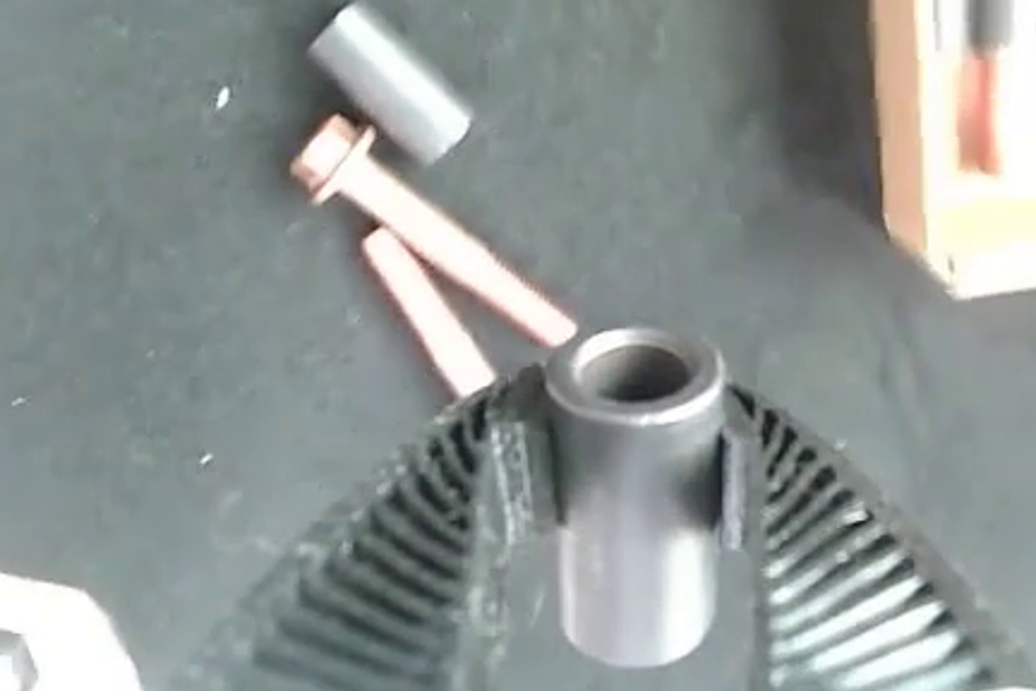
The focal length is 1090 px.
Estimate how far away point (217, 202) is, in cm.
25.0
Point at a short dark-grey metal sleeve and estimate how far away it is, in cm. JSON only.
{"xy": [629, 437], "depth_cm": 11.5}
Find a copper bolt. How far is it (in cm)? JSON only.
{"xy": [336, 161], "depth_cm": 24.3}
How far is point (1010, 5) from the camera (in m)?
0.26
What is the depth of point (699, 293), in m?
0.28
